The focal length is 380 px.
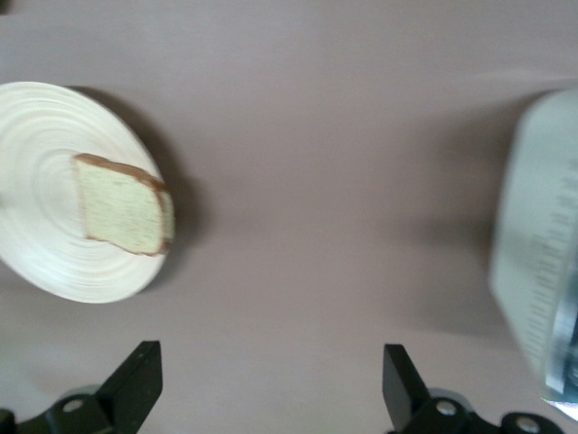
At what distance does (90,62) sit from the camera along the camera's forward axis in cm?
45.1

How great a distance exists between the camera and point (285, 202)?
18.14 inches

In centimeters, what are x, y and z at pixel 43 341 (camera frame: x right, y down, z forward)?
(-41.6, 21.0, 64.6)

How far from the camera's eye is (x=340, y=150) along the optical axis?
42.3 cm

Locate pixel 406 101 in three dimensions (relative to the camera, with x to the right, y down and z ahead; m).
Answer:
(0.123, -0.121, 0.390)

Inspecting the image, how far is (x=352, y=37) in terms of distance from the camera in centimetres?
37.9

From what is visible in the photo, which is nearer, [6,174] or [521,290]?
[521,290]

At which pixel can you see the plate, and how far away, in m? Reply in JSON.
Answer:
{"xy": [45, 145], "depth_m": 0.489}

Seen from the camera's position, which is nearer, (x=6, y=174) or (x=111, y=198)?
(x=111, y=198)

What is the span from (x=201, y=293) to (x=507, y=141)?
0.43 meters

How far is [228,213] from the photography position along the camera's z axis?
0.48 meters

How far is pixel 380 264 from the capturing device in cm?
46.3

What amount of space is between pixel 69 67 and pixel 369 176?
0.38 m

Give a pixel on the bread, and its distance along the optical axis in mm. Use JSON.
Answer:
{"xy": [124, 218], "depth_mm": 474}

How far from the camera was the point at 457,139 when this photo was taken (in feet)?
1.29

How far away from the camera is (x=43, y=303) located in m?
0.61

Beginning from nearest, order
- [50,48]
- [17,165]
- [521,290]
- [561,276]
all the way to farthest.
1. [561,276]
2. [521,290]
3. [50,48]
4. [17,165]

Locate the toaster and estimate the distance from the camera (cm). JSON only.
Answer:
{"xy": [560, 271], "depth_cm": 25.6}

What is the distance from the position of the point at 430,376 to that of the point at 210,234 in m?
0.36

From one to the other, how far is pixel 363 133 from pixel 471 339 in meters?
0.30
